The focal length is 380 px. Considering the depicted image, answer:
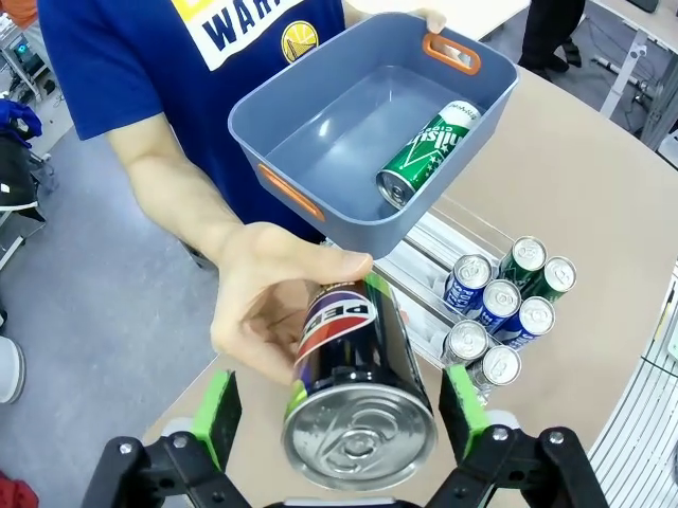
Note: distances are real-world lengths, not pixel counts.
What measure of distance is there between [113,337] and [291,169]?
1661 millimetres

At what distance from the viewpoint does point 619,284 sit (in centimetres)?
58.0

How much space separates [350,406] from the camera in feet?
0.43

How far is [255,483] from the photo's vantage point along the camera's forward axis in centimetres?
53.0

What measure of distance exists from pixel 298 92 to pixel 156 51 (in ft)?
0.56

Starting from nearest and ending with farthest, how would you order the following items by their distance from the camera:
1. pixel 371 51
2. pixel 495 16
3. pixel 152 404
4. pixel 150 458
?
pixel 150 458
pixel 371 51
pixel 495 16
pixel 152 404

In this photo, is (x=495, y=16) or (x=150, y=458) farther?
(x=495, y=16)

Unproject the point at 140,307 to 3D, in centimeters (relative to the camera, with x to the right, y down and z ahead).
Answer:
(-96.5, 24.5, 166.0)

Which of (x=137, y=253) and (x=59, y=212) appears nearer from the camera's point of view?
(x=137, y=253)

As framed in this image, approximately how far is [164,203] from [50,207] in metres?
2.46

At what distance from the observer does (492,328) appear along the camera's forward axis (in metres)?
0.50

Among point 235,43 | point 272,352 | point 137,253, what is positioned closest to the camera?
point 272,352

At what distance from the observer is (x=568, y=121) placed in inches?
28.76

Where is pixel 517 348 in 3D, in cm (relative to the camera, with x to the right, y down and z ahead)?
(27.2, 14.1, 53.1)

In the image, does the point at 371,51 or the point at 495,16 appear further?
the point at 495,16

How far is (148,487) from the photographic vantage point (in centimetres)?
8.2

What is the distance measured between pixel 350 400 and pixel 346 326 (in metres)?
0.04

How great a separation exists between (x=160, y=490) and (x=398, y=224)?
261 mm

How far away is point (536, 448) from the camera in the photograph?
0.09 metres

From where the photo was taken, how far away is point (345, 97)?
0.45m

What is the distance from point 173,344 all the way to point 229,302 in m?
1.55

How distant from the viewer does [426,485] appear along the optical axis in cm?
50.1

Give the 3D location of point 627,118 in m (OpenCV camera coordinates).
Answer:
(1.819, -0.879, 1.809)
